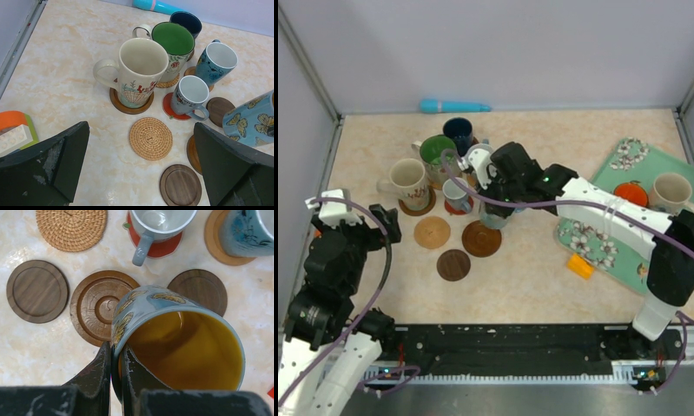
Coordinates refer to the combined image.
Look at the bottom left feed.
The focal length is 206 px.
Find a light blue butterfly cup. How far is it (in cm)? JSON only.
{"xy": [178, 340], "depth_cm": 19.2}
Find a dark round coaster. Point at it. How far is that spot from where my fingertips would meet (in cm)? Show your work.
Where the fingertips would meet: pixel (118, 346), depth ≈ 14.9 cm
Dark round coaster: pixel (202, 288), depth ≈ 28.9 cm
Forward = object depth - fingertip depth = 28.9 - 14.9 = 14.0 cm
Right of the fingertips ≈ 11.5 cm
Down from the fingertips ≈ -6.2 cm
Total distance = √(forward² + right² + down²) = √(14.0² + 11.5² + (-6.2)²) = 19.1 cm
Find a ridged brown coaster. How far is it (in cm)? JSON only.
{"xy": [95, 304], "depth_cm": 29.2}
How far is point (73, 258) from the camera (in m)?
0.29
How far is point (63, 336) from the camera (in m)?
0.30
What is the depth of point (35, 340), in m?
0.30
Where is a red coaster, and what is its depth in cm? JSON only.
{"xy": [157, 247], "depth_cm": 28.7}
